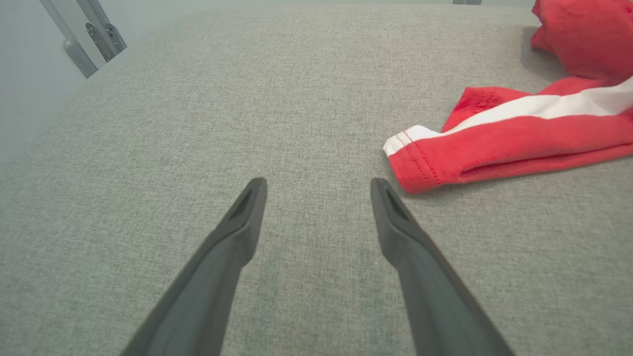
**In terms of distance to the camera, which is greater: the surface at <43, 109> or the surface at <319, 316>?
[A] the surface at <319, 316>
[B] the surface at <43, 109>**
B

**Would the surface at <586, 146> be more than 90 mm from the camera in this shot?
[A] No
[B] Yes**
B

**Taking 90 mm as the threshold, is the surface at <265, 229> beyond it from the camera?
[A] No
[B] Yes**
B

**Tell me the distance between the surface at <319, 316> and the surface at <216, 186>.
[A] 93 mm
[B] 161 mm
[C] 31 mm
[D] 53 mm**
A

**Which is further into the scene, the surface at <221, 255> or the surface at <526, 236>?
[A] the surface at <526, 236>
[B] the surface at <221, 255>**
A

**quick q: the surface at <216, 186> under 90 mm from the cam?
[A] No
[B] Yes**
A

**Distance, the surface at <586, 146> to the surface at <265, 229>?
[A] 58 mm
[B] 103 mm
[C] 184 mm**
C

